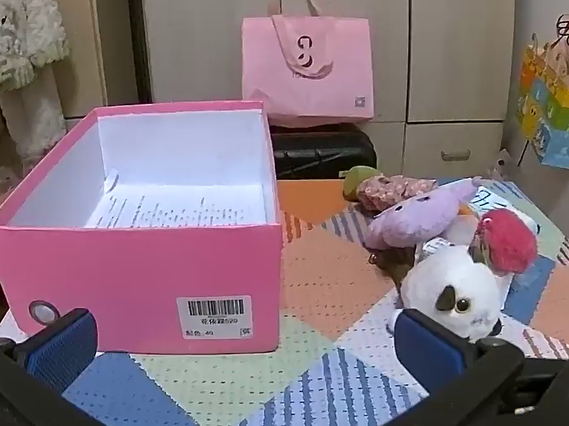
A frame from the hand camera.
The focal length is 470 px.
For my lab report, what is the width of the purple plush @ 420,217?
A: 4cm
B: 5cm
A
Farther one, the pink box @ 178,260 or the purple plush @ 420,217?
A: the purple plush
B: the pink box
A
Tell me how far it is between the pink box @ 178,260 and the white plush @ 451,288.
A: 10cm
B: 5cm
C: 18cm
C
